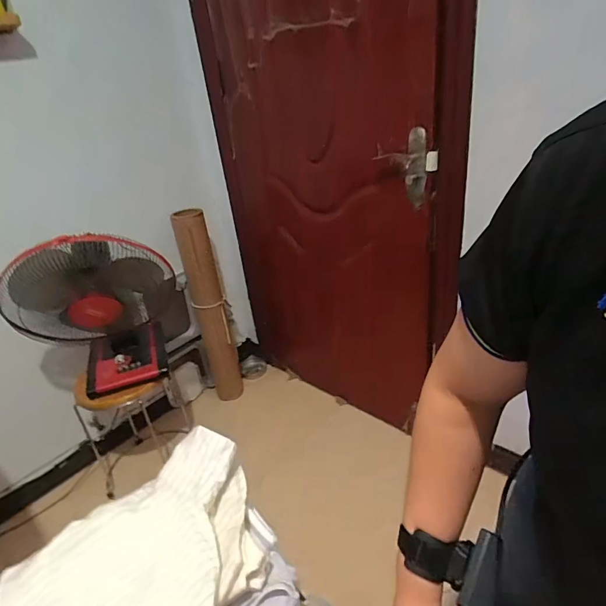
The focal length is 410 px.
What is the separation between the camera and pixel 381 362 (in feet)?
5.69

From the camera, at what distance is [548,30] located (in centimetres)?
100.9

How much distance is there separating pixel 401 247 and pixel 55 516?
5.389ft

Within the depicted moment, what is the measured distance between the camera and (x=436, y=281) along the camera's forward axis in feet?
4.99

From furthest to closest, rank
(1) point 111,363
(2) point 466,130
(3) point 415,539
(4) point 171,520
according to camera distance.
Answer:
1. (1) point 111,363
2. (2) point 466,130
3. (4) point 171,520
4. (3) point 415,539

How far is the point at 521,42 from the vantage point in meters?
0.99

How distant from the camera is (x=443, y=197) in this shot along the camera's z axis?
1.21 m

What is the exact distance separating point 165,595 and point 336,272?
1.25m

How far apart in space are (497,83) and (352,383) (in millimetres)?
1204

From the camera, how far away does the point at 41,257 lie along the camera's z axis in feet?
3.40

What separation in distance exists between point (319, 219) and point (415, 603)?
1180 mm

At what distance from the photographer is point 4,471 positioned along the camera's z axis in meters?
1.50

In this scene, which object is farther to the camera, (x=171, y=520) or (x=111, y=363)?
(x=111, y=363)

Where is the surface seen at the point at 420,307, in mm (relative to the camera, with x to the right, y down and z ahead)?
(455, 17, 1602)

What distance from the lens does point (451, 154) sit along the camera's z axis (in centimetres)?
109.8

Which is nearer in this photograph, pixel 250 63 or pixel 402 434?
pixel 250 63

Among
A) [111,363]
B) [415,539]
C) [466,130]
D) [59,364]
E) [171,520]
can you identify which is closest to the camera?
[415,539]

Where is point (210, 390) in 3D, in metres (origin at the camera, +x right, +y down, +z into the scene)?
(-0.451, 0.425, 2.016)

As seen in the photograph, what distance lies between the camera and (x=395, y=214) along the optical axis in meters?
1.23

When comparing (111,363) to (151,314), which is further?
(151,314)

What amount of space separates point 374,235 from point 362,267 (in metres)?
0.18

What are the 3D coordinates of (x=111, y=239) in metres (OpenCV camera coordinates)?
(-0.500, -0.165, 1.076)

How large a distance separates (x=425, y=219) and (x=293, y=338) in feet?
2.85
